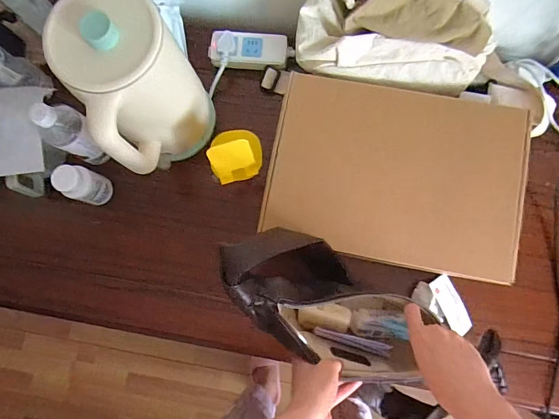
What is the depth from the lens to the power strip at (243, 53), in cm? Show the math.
Edge pixels: (208, 48), (287, 53)
True span across the view ≈ 13.4 cm
Span in pixels = √((287 − 208)² + (53 − 48)²) = 79 px
Focal length ≈ 380 px
Depth = focal length × true span ÷ span in pixels = 380 × 13.4 ÷ 79 = 64.5 cm
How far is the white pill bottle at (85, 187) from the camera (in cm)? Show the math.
Edge pixels: (50, 175), (113, 193)
True span across the view ≈ 10.3 cm
Span in pixels = √((113 − 50)² + (193 − 175)²) = 66 px
Depth = focal length × true span ÷ span in pixels = 380 × 10.3 ÷ 66 = 59.3 cm
